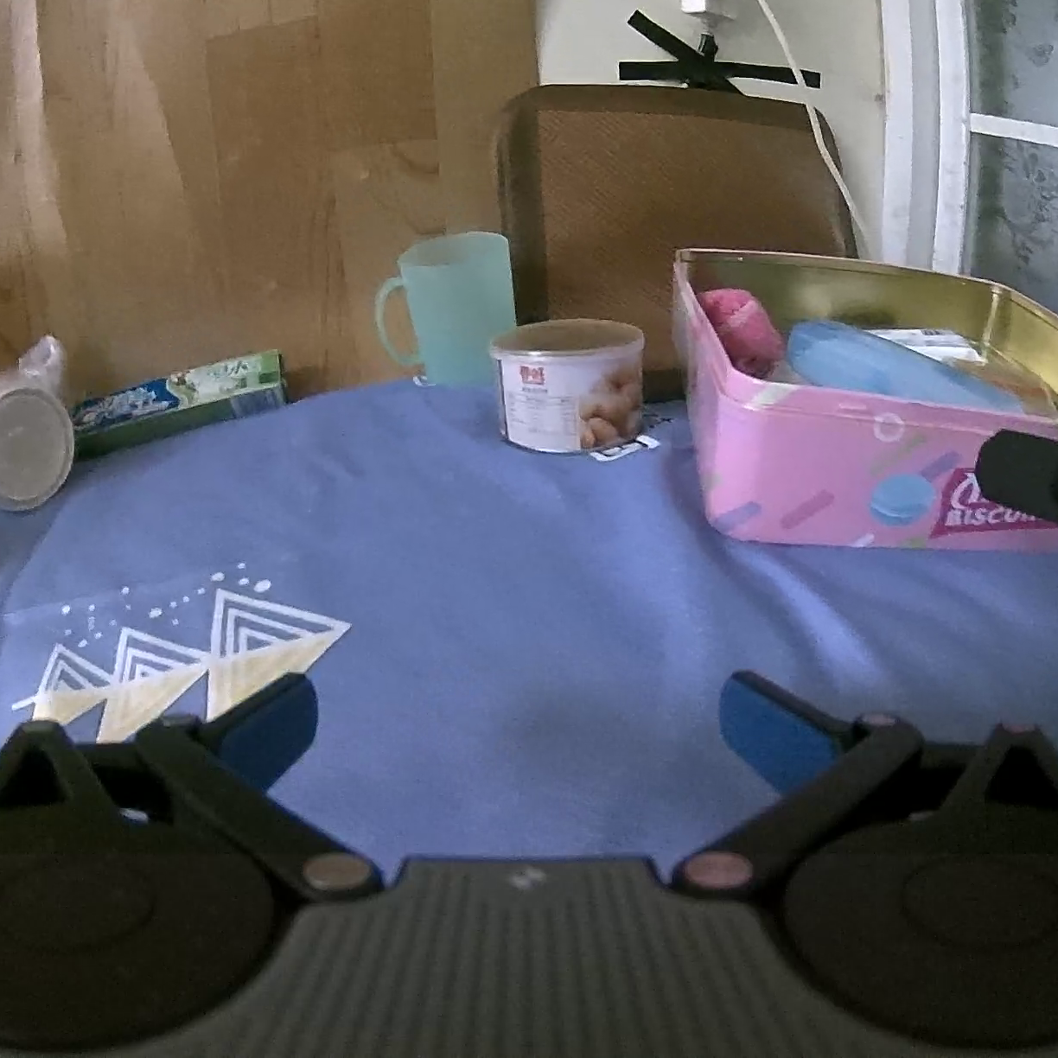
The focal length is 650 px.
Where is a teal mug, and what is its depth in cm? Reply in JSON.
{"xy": [455, 279], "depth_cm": 42.3}
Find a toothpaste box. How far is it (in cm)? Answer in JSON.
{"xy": [249, 385], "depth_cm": 43.6}
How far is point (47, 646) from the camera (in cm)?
22.1
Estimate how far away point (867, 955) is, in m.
0.041
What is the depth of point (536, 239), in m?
0.490
